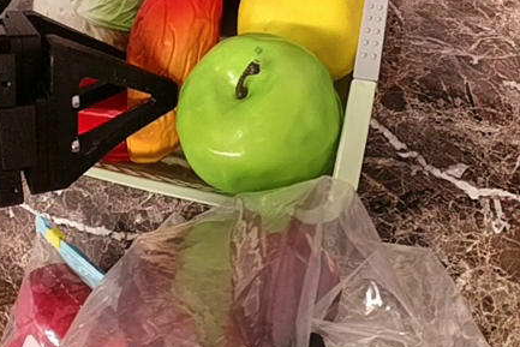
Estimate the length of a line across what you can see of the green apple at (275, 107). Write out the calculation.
Real span: about 6.9 cm
Edges: (178, 130), (336, 93)
Span in pixels = sqrt((336 - 178)^2 + (130 - 93)^2) = 162 px
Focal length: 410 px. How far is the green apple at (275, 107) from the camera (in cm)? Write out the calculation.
Depth = focal length * real span / span in pixels = 410 * 6.9 / 162 = 17.5 cm
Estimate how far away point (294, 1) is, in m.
0.201
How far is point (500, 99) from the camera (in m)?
0.239
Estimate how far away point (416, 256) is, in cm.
23.2
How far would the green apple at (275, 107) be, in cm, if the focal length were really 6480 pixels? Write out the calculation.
Depth = focal length * real span / span in pixels = 6480 * 6.9 / 162 = 276.0 cm
